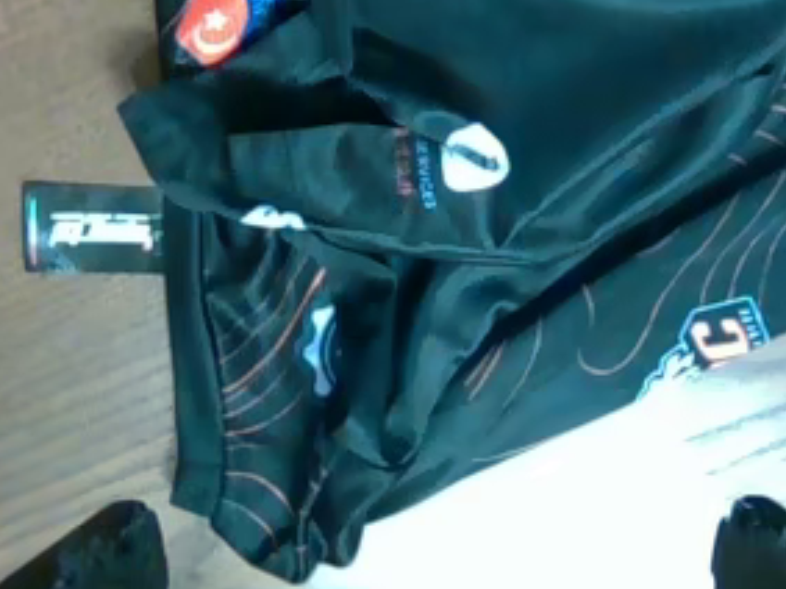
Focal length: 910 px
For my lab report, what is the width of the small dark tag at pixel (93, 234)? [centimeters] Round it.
3 centimeters, roughly.
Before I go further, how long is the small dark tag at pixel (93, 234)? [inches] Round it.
2 inches.
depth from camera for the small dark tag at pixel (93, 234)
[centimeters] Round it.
That's 31 centimeters.
